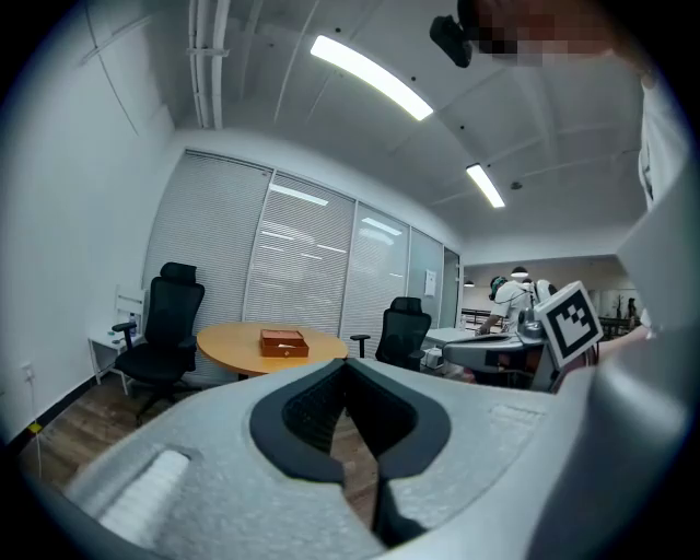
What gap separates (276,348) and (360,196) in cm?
217.6

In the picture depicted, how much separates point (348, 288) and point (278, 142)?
2069mm

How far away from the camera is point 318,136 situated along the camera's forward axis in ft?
6.225

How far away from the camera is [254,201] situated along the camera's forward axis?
1.534 metres

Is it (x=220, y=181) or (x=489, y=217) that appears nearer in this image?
(x=220, y=181)

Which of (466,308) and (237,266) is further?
(466,308)

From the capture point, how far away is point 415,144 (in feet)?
7.246

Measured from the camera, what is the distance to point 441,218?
10.871 ft

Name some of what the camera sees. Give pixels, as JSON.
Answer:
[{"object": "container", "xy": [283, 343]}]

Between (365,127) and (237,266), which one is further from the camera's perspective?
(365,127)

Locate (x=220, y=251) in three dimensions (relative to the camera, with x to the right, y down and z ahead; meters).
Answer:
(-1.265, -0.267, 1.372)

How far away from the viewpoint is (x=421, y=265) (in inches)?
111.45

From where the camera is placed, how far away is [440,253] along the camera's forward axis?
317.8 centimetres

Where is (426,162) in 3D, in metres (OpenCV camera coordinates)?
(1.414, -2.136, 2.514)

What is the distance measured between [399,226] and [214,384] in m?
3.223

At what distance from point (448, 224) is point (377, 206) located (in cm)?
227.5

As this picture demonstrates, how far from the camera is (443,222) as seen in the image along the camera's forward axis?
11.031 feet

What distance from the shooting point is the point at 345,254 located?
81.39 inches
